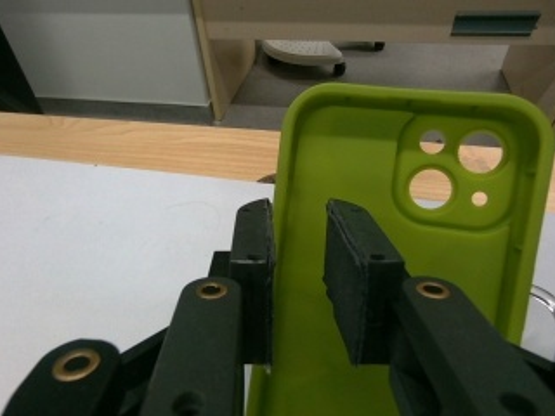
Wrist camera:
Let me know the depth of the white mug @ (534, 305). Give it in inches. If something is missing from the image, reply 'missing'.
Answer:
missing
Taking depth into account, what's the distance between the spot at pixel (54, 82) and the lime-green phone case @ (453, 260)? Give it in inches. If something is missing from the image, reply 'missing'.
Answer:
69.7
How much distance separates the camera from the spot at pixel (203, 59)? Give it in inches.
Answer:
52.5
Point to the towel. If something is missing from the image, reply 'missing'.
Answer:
missing
